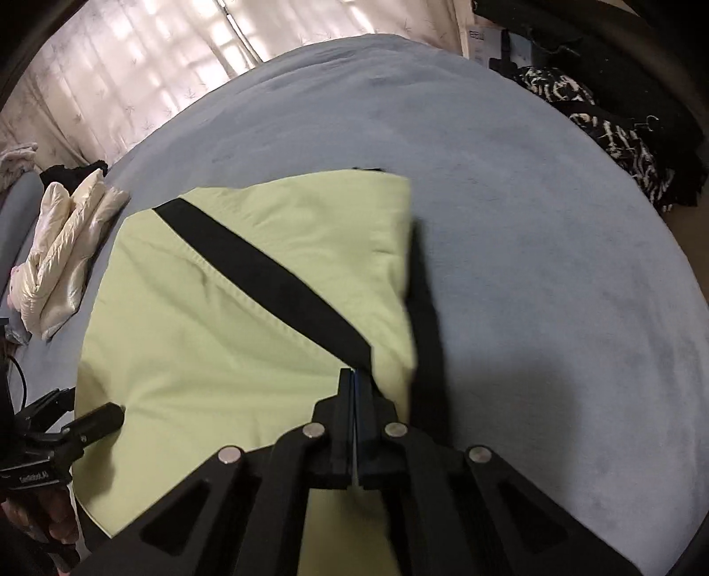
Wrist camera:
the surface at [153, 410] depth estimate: 123 mm
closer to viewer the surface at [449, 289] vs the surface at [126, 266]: the surface at [449, 289]
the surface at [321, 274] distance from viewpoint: 136 mm
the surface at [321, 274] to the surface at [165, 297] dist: 106 mm
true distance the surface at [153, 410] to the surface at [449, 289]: 188 mm
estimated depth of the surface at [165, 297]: 143 mm
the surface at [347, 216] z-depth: 151 mm
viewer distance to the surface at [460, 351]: 118 mm
